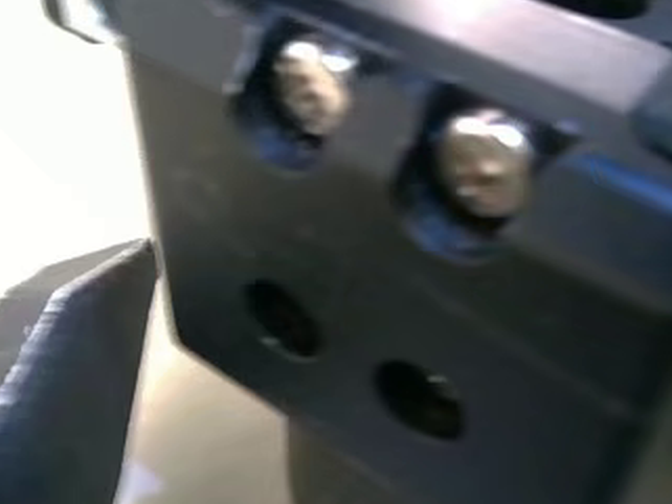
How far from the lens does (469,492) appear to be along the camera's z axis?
6.4 cm

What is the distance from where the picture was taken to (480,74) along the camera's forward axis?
51mm

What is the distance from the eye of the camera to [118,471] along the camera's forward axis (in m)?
0.084

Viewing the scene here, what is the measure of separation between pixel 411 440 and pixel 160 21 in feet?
0.122

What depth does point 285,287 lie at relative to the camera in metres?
0.063

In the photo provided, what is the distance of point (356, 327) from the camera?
61 millimetres

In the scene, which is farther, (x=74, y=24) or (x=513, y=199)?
(x=74, y=24)

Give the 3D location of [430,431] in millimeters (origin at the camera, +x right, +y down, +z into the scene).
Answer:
(7, 14, 64)

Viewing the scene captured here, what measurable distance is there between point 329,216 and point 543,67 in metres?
0.018

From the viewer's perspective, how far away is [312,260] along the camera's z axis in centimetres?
6.0

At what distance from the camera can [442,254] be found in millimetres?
54

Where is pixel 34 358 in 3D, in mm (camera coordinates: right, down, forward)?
(-25, 9, 70)

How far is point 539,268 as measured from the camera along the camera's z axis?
0.166 ft

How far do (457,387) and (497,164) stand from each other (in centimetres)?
1.8

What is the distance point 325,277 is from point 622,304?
0.071 ft

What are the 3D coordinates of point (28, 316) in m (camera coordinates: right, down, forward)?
(-0.027, 0.006, 0.074)

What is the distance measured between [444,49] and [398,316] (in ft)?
0.062

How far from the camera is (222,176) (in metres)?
0.061

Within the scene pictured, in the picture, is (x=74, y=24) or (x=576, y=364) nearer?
(x=576, y=364)

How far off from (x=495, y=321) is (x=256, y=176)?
20 millimetres
